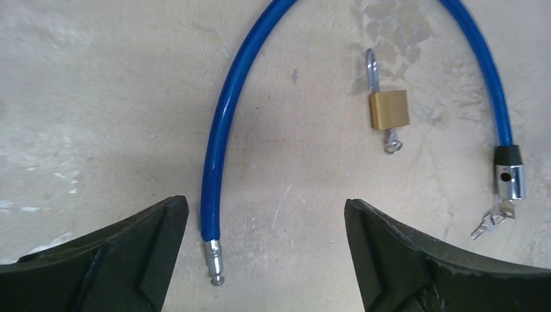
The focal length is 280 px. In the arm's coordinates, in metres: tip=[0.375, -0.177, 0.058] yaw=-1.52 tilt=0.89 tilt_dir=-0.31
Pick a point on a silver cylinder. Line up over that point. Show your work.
Silver cylinder: at (509, 173)
Going straight down, the gripper lands at: (237, 191)
Error right in the picture ~ 0.307 m
Error up in the picture ~ 0.006 m
Picture right, in the arm's axes = (cos(yaw), sin(yaw)) = (cos(-1.52), sin(-1.52)) = (0.051, -0.999)
Picture up, in the arm's axes = (-sin(yaw), cos(yaw)) = (0.999, 0.051)
Move = error right * picture right + error up * picture up = 0.307 * (0.051, -0.999) + 0.006 * (0.999, 0.051) = (0.022, -0.306) m
Target = tip + move = (0.375, -0.177) + (0.022, -0.306) = (0.397, -0.483) m
Length of the move = sqrt(0.022**2 + (-0.306)**2) = 0.307 m
Lined up before moving (within 0.02 m)? 0.307 >= 0.02, so no
